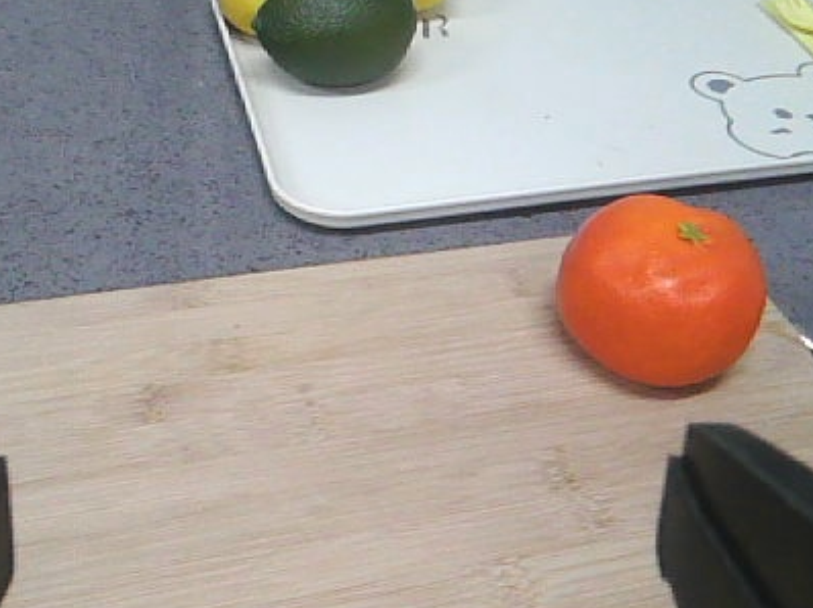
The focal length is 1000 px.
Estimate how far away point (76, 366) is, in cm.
36.1
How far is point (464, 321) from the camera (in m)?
0.390
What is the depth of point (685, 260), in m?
0.344
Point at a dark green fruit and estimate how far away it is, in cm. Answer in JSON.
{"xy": [338, 23], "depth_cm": 50.7}
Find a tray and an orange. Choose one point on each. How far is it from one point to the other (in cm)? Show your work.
Tray: at (587, 74), depth ~ 57.1 cm
Orange: at (658, 294), depth ~ 34.1 cm
Difference in the image plane ~ 12.2 cm
Depth difference = 57.1 - 34.1 = 23.0 cm
Total distance = sqrt(difference in the image plane**2 + depth difference**2) = sqrt(12.2**2 + 23.0**2) = 26.0 cm
